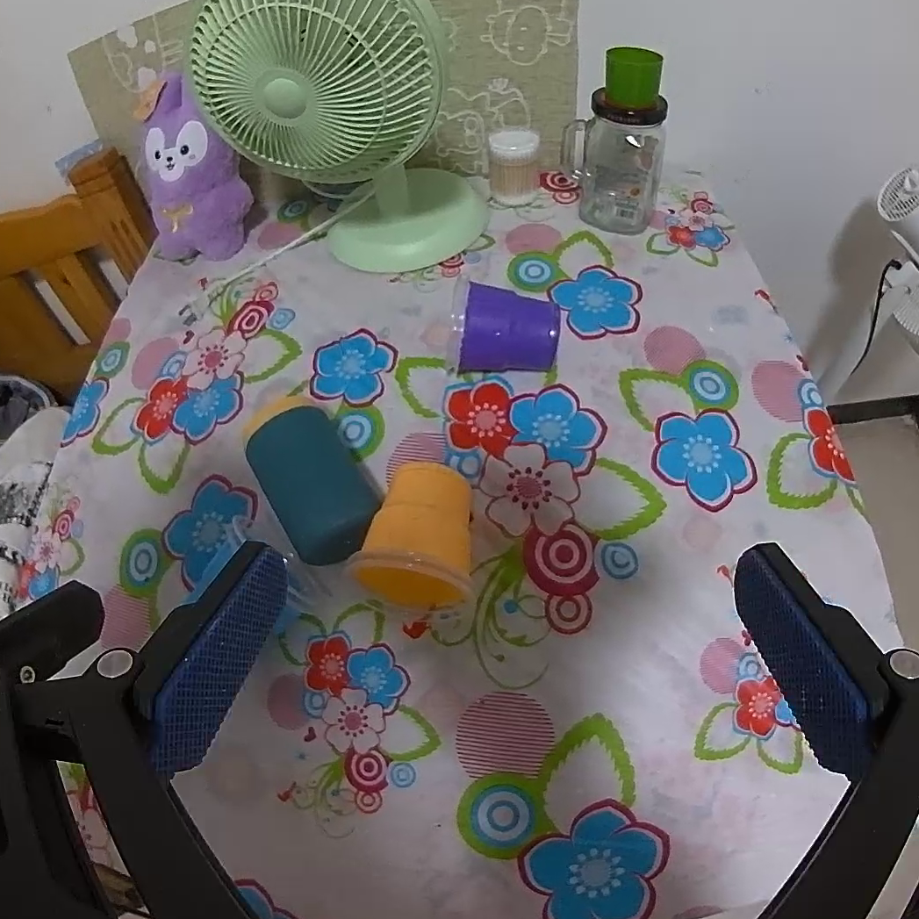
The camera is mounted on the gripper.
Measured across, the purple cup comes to 8 cm.
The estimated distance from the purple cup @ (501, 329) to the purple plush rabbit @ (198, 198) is 38 cm.
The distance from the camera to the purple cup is 39 cm.
